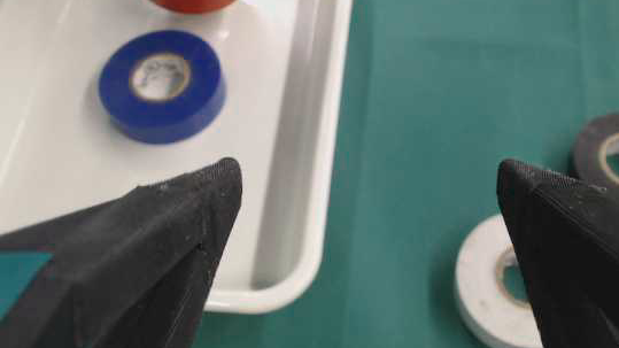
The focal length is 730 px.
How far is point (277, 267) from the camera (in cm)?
40.8
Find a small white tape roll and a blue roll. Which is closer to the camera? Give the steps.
Small white tape roll: at (501, 321), depth ≈ 37.3 cm
Blue roll: at (162, 83), depth ≈ 46.7 cm
Comparison: 37.3 < 46.7
Closer: small white tape roll
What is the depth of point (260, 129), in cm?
45.8
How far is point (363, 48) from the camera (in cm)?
49.2
